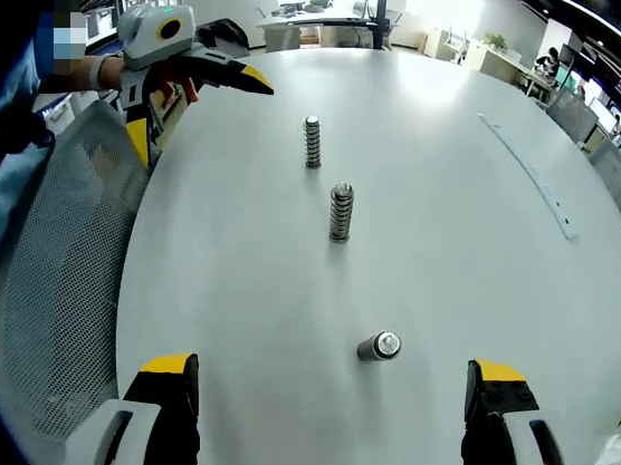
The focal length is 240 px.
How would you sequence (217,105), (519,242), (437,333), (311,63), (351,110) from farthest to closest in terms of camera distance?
(311,63) > (217,105) > (351,110) > (519,242) > (437,333)

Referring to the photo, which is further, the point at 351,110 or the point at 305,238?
the point at 351,110

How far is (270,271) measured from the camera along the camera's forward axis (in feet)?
0.623

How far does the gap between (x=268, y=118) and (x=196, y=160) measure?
12.1 centimetres

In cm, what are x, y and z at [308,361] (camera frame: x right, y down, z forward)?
(-0.2, 9.1, 15.0)

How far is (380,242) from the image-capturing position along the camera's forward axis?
7.86 inches

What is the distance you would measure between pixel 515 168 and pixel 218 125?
47.0cm

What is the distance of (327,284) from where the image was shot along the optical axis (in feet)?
0.596

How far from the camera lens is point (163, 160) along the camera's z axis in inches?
11.34

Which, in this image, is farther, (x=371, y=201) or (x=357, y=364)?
(x=371, y=201)

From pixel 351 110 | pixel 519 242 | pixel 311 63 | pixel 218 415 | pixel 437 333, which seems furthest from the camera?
pixel 311 63

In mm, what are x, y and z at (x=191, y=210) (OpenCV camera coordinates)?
(-127, -25, 230)

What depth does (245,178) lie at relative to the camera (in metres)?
0.249

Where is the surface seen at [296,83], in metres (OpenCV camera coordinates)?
(-0.031, -0.292, 0.396)

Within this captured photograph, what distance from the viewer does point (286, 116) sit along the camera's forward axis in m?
0.319

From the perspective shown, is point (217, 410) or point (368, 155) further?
point (368, 155)

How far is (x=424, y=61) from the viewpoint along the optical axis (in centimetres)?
53.6

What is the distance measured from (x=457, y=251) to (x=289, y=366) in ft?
0.580

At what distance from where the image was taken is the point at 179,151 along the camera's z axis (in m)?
0.295

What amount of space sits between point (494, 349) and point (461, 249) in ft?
0.329

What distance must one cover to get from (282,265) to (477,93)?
0.645 meters

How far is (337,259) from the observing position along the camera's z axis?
19.3 cm

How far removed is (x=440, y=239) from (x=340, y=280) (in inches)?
4.13
